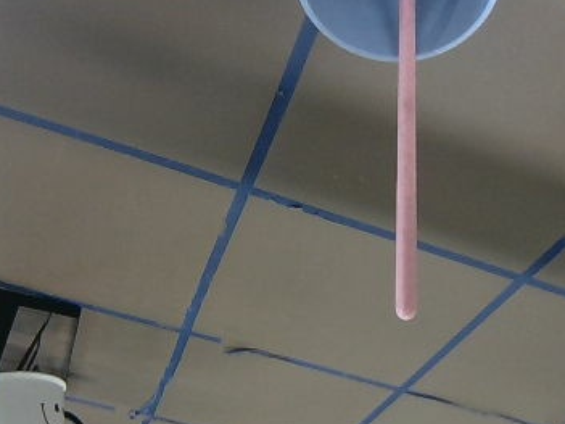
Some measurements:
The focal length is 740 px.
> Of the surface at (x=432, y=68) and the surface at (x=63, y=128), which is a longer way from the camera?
Looks like the surface at (x=63, y=128).
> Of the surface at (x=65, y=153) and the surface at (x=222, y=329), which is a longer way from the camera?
Looks like the surface at (x=222, y=329).
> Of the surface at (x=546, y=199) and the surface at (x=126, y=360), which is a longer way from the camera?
Looks like the surface at (x=126, y=360).
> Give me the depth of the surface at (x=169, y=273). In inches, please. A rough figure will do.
Roughly 26 inches.
